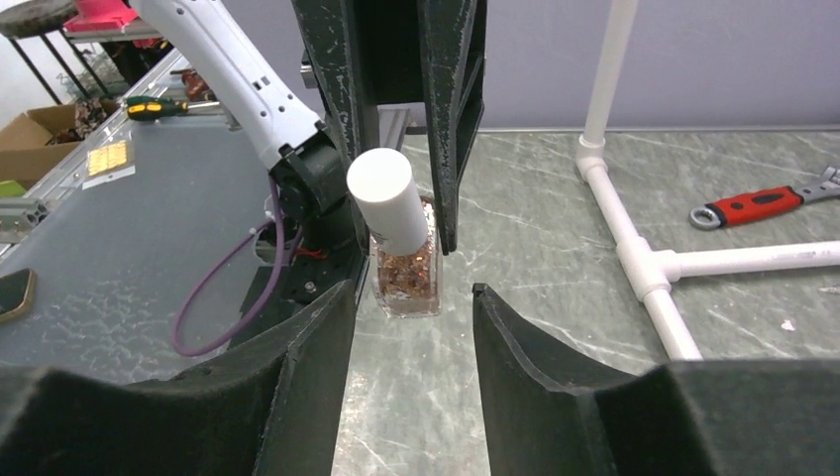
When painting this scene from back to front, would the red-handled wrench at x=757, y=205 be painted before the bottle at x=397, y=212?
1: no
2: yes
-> 2
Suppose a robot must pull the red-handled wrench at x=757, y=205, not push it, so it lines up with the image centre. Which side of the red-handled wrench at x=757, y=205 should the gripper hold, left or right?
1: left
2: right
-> 1
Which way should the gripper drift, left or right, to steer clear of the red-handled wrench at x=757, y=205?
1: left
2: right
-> 1
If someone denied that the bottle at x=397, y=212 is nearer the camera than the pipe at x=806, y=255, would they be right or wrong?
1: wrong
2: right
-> 1
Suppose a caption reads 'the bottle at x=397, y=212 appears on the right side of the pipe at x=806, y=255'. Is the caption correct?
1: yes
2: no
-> 2
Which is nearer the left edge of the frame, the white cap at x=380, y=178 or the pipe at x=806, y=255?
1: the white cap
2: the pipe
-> 1
